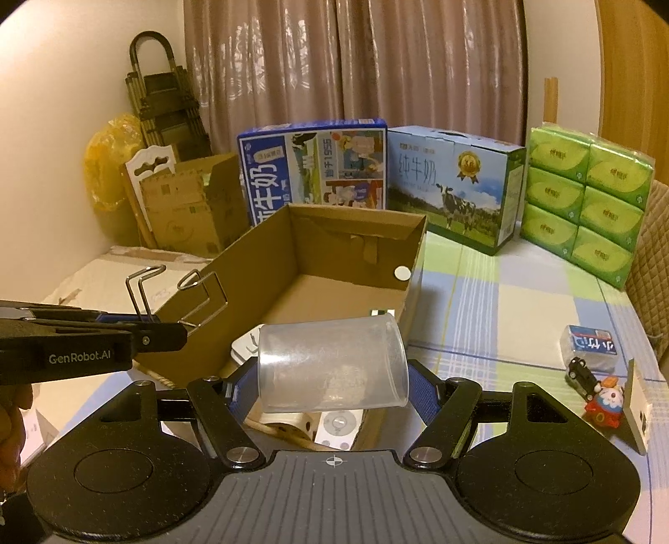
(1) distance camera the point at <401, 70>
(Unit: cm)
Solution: 121.0 cm.
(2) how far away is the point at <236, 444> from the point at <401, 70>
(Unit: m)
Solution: 1.616 m.
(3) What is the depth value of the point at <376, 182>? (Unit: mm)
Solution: 566 mm.
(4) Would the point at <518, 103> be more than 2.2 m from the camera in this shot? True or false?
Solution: False.
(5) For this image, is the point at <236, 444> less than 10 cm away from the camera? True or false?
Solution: True.
